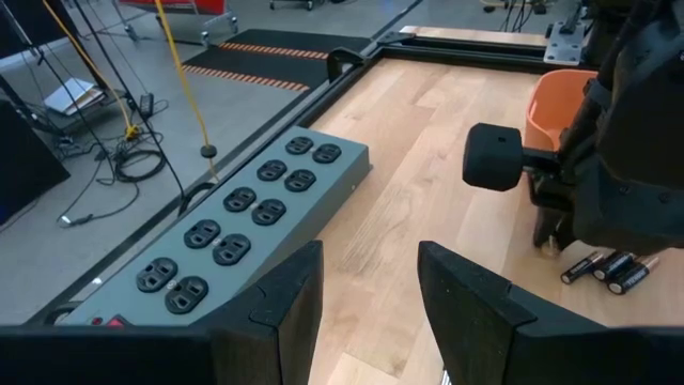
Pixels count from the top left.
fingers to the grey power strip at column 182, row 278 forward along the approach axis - 14.9 centimetres.
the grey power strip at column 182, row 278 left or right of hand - Left.
